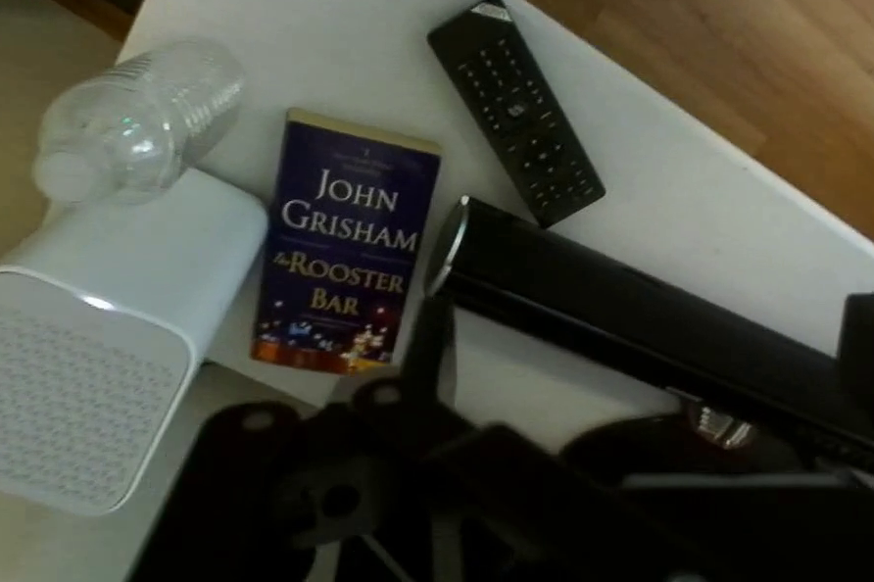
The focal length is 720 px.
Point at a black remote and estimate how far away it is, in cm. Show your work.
Pixel: (483, 54)
Endpoints: (461, 14), (574, 212)
Size in pixels = sqrt((574 - 461)^2 + (212 - 14)^2) = 228 px
Actual size ≈ 15.9 cm
Distance from the camera = focal length * actual size / size in pixels = 720 * 15.9 / 228 = 50.2 cm
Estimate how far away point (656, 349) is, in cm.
51.4
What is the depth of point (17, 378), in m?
0.336
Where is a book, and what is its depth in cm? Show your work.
Pixel: (357, 176)
Endpoints: (268, 232), (415, 263)
Size in pixels = sqrt((415 - 268)^2 + (263 - 232)^2) = 150 px
Actual size ≈ 10.4 cm
Distance from the camera = focal length * actual size / size in pixels = 720 * 10.4 / 150 = 49.9 cm
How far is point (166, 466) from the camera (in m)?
0.514
